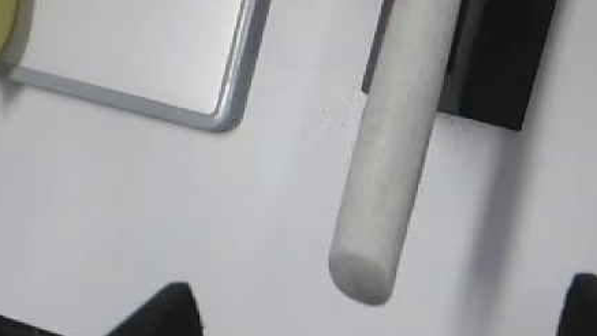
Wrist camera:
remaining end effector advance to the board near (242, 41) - 23.1 centimeters.
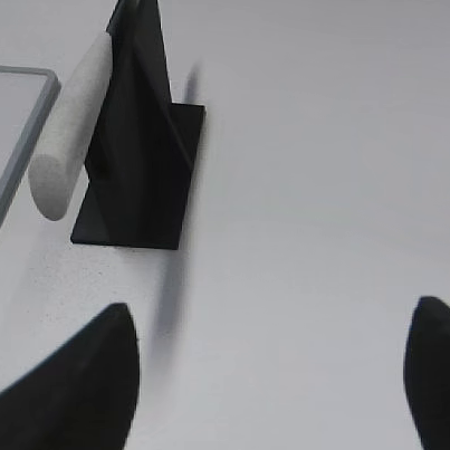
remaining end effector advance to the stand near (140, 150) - 28.1 centimeters.
